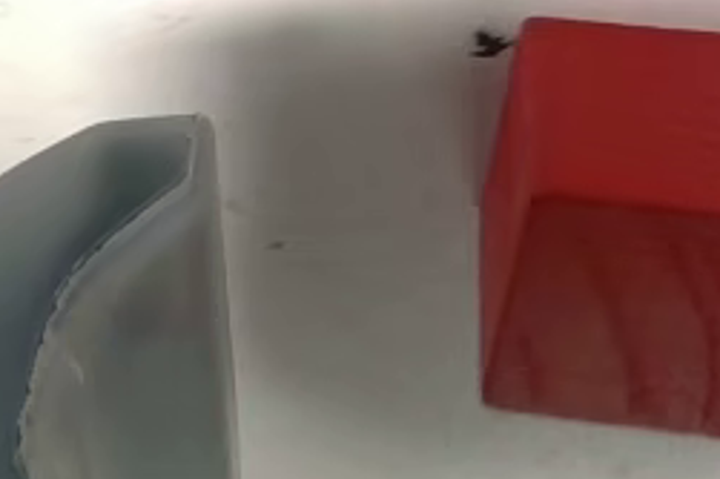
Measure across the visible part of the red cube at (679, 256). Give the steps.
Physical size ≈ 5.4 cm
Edge pixels: (661, 427), (704, 33)
Size in pixels = √((704 - 661)² + (427 - 33)²) = 396 px
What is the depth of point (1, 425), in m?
0.080
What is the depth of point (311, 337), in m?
0.210
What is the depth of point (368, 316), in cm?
20.4
